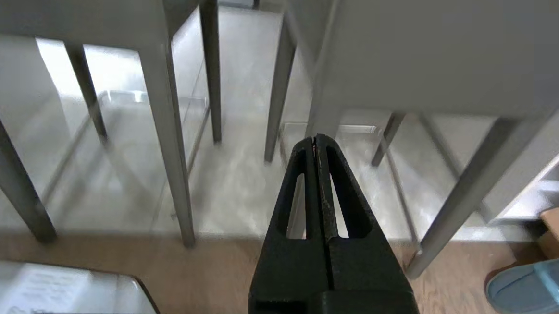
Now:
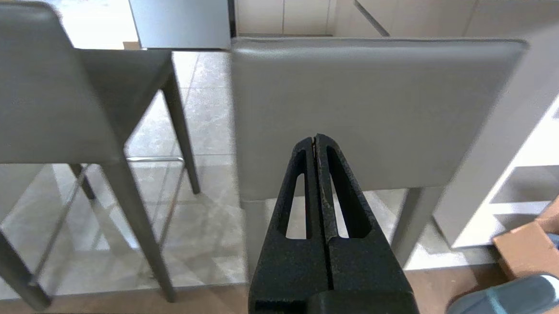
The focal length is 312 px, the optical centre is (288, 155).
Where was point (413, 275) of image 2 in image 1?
[449, 246]
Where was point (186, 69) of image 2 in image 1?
hidden
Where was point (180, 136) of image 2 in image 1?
[211, 70]
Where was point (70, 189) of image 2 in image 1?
[80, 123]
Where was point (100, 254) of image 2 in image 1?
[112, 192]
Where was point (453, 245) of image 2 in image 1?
[497, 216]
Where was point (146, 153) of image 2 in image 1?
hidden
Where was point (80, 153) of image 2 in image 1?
[122, 35]
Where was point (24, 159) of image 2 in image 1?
[52, 35]
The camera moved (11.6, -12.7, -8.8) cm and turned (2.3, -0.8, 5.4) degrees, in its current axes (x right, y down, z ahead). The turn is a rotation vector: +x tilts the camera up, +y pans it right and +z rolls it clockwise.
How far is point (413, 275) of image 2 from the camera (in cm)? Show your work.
Match in image 1: (449, 246)
Lens distortion: small
Without the rotation = (449, 246) rotated by (-2.3, 0.8, -5.4) degrees = (465, 244)
Disparity in x = 465 - 413 = 52 px
Pixels from centre = 465 - 288 = 177 px
Depth = (focal length * move right - pixels from centre * move ahead) / disparity = (312 * 11.6 - 177 * (-8.8)) / 52 = (3619.2 - (-1557.6)) / 52 = 5176.8 / 52 = 99.6 cm
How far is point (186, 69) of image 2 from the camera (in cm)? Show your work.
Match in image 1: hidden, so can't triangulate
Depth by eye ~ 200.3 cm
